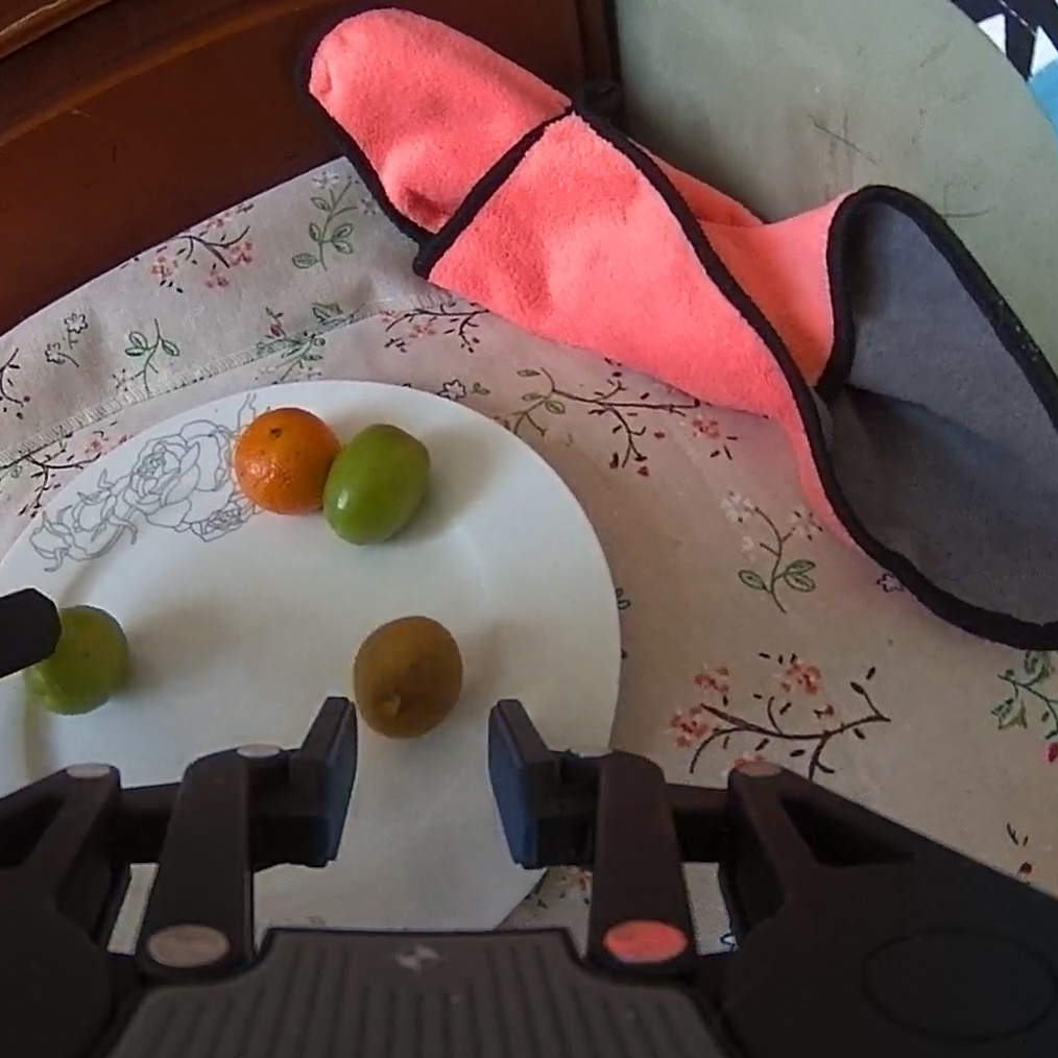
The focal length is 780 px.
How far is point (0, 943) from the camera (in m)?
0.051
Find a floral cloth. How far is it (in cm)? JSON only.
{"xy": [765, 641], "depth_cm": 19.0}
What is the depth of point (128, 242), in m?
0.303
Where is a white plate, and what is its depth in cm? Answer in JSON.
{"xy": [243, 612], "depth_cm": 22.7}
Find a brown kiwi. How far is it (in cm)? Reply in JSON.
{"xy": [405, 678], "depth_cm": 17.2}
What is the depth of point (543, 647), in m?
0.194
